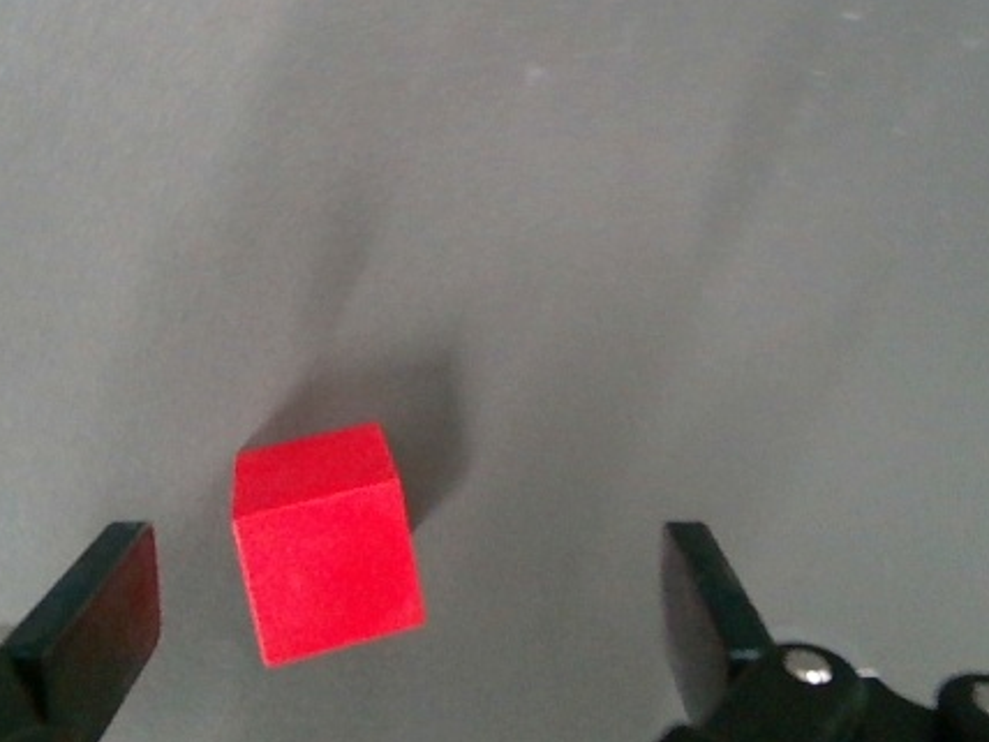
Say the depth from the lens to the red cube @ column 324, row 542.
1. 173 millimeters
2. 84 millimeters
1
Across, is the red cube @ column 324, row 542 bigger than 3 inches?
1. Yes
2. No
2
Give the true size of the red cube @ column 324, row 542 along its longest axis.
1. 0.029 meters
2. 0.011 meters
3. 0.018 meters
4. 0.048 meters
4
